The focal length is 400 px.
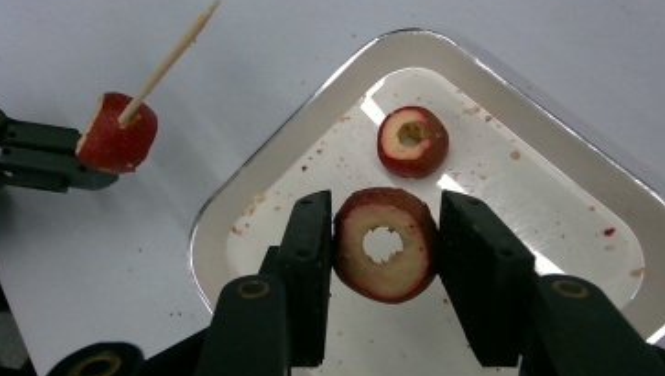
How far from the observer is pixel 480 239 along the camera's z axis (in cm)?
7.4

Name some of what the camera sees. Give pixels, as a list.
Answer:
- fruit ring (385, 244)

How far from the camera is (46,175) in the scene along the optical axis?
174mm

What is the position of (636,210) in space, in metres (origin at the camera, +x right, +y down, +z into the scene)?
(0.105, 0.008, 0.132)

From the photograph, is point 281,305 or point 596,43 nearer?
point 281,305

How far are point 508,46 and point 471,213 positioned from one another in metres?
0.122

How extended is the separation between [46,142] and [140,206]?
0.187 feet

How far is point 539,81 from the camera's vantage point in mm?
165

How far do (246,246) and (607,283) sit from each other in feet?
0.486

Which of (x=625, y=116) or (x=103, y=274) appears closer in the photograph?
(x=625, y=116)

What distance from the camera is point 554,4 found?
0.560 ft

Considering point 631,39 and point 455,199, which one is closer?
point 455,199

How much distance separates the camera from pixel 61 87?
0.266 metres

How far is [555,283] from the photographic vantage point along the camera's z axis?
6.6 cm

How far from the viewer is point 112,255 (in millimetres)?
217

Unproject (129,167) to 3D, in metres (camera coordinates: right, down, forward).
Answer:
(-0.075, -0.007, 0.150)

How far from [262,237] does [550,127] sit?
129 millimetres

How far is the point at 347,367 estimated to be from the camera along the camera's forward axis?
6.29 inches
